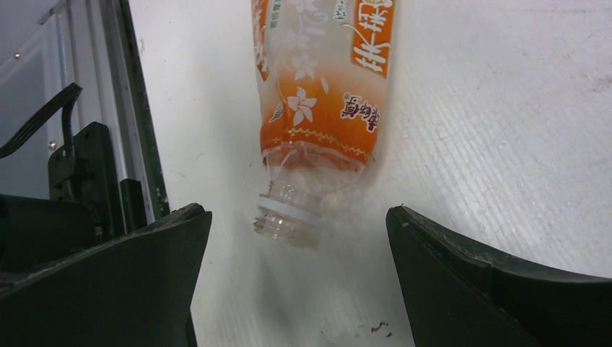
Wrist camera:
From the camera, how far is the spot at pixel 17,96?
0.353 meters
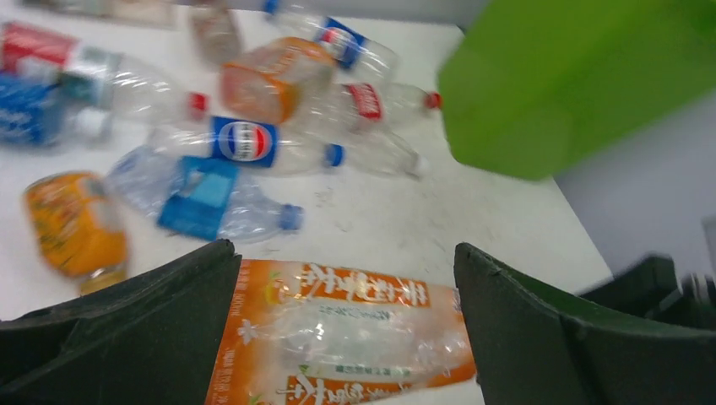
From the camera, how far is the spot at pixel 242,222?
0.425 meters
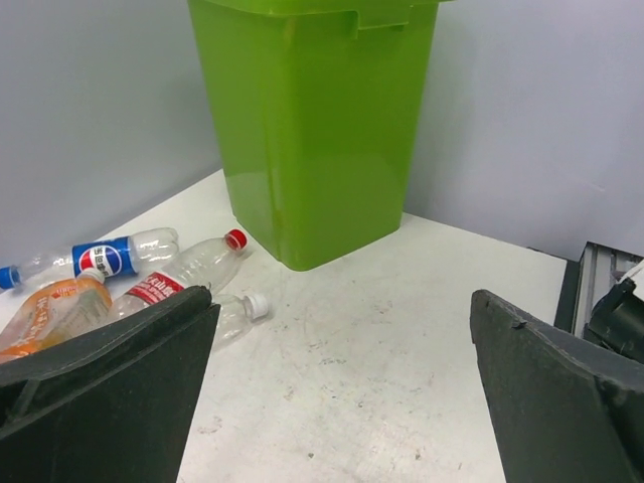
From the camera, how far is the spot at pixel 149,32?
0.732 meters
